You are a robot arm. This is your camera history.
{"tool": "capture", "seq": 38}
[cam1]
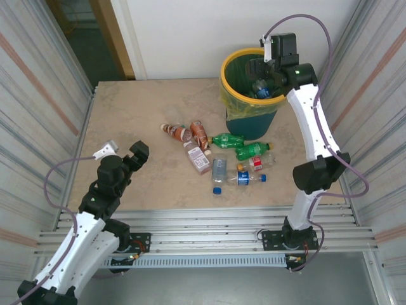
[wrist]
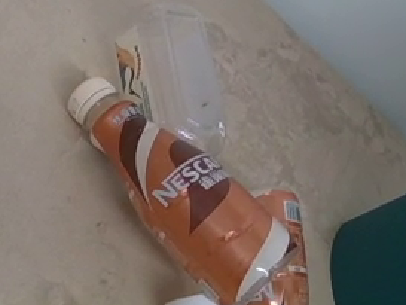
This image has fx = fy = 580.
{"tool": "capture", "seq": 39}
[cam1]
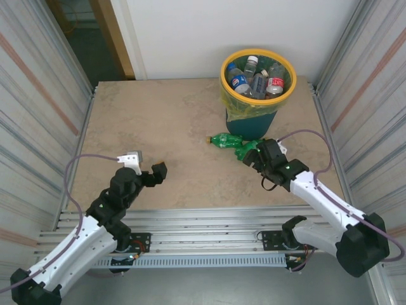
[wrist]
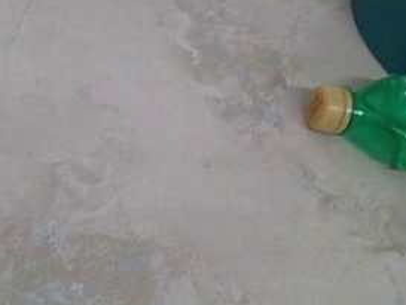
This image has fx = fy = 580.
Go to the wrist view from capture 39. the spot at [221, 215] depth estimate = 0.320 meters.
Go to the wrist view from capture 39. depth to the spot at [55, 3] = 0.359 meters.
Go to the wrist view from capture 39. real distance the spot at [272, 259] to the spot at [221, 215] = 0.036 meters.
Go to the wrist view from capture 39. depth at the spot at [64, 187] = 0.287 meters.
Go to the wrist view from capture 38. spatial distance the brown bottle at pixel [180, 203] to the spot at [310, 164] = 0.301 meters.
